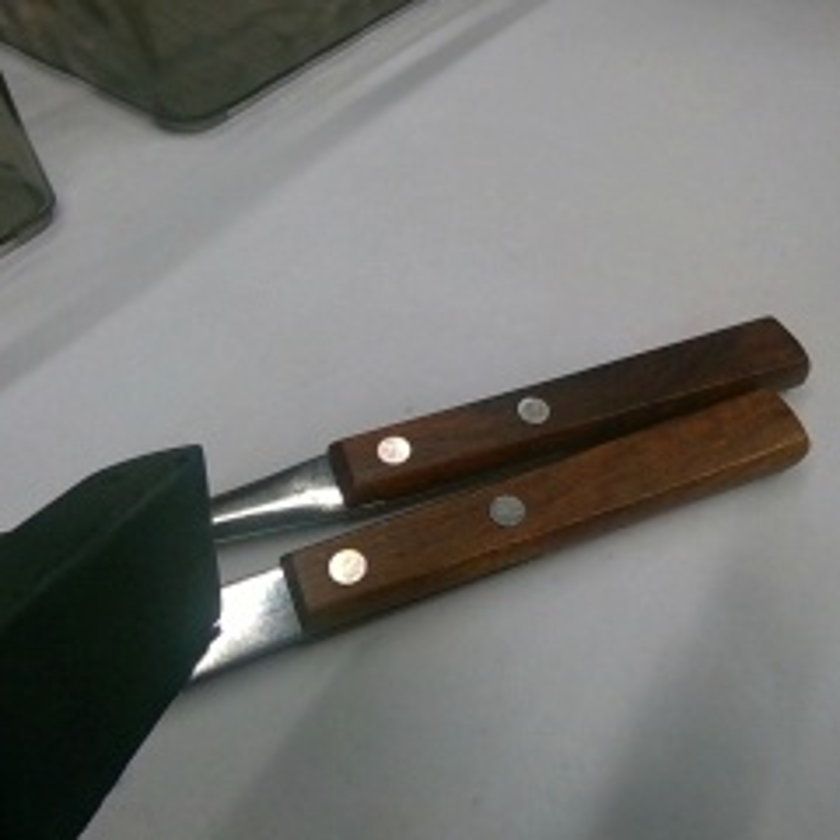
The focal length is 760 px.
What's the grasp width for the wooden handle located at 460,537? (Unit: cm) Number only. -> 1.3
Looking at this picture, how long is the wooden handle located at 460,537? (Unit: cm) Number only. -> 9.8
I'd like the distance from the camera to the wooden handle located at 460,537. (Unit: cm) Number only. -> 12.7
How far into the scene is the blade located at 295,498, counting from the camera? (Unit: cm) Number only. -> 13.1
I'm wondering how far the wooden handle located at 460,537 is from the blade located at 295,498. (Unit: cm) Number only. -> 3.0
